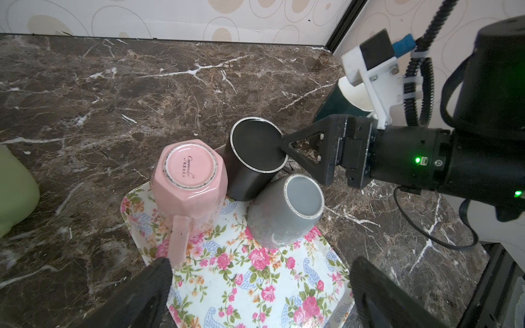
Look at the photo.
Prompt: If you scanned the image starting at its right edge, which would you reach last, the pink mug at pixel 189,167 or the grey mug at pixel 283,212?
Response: the pink mug

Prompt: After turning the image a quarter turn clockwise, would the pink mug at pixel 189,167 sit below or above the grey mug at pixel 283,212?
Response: above

